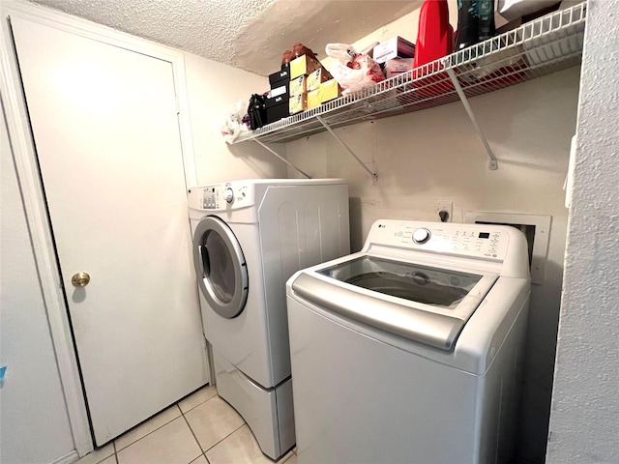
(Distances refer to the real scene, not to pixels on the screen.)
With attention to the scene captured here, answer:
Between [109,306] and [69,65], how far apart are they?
122cm

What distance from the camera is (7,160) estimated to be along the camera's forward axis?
1.14 m

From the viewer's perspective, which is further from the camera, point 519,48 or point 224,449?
point 224,449

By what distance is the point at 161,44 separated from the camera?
1.55 metres

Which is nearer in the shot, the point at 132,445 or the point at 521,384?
the point at 521,384

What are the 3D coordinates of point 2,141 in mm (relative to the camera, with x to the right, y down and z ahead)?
(-1307, -385, 1131)

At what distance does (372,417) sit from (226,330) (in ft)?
3.15

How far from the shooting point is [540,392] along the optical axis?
1.15 meters

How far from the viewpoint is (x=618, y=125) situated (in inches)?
13.8

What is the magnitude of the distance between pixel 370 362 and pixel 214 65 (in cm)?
198

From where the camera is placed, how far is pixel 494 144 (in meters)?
1.16

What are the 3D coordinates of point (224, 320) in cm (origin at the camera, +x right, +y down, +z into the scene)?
(-48, 50, 149)

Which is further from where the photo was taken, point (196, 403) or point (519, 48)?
point (196, 403)

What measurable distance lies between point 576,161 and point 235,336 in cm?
148

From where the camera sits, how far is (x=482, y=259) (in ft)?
3.26

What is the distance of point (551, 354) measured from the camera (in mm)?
1107

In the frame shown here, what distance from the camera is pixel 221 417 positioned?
5.45 ft

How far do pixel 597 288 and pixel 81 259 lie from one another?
1856 millimetres

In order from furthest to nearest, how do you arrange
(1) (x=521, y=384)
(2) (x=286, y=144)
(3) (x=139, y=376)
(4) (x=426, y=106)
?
(2) (x=286, y=144) > (3) (x=139, y=376) > (4) (x=426, y=106) > (1) (x=521, y=384)

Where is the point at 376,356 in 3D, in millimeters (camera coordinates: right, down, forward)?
(188, 347, 742)

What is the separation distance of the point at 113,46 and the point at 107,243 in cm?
103

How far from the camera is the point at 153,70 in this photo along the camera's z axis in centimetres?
153

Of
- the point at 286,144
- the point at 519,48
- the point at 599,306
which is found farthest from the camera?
the point at 286,144
